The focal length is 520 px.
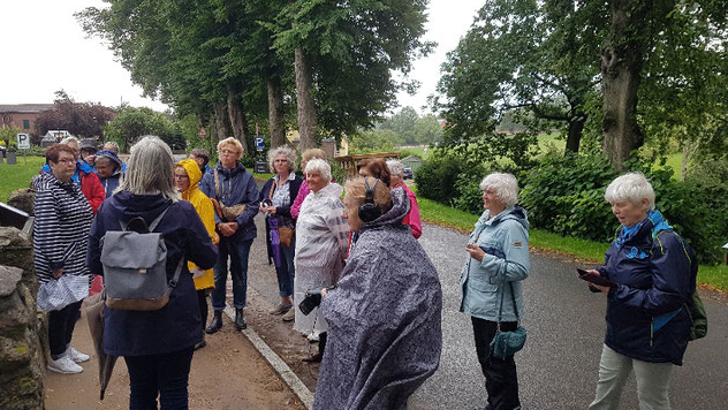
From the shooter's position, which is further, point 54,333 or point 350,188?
point 54,333

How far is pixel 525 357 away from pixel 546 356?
220 millimetres

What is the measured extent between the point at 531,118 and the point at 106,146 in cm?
1798

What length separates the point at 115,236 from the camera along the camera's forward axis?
8.68 feet

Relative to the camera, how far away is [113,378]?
4.61 meters

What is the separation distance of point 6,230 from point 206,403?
85.8 inches

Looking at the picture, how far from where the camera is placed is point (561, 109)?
2174 centimetres

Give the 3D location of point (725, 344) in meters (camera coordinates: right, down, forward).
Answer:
(3.99, 1.54, 5.70)

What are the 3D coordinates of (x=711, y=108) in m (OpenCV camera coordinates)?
(10.54, -2.92, 15.61)

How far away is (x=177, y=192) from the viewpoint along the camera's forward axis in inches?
119

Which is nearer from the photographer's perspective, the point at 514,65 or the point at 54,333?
the point at 54,333

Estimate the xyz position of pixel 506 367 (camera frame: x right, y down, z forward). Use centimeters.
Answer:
(102, 117, 373)

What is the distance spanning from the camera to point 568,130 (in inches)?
845

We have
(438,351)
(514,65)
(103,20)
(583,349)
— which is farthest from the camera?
(103,20)

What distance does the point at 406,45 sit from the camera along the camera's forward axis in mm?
22923

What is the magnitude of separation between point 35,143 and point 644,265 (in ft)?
245

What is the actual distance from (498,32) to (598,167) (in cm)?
1067

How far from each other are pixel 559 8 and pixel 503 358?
11955 millimetres

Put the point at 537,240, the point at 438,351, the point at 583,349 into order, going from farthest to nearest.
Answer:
the point at 537,240
the point at 583,349
the point at 438,351

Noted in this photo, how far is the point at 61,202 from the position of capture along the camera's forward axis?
4.55m

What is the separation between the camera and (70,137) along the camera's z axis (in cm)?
725

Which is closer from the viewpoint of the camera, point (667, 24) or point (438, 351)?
point (438, 351)

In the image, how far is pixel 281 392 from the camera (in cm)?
445
